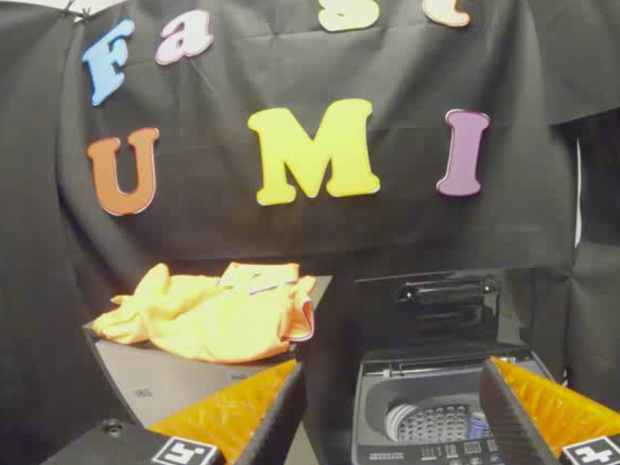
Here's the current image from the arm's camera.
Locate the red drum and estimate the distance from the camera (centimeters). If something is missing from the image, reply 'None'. None
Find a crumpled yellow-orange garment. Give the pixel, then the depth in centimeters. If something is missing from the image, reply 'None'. <209, 312>, 54.4 centimeters
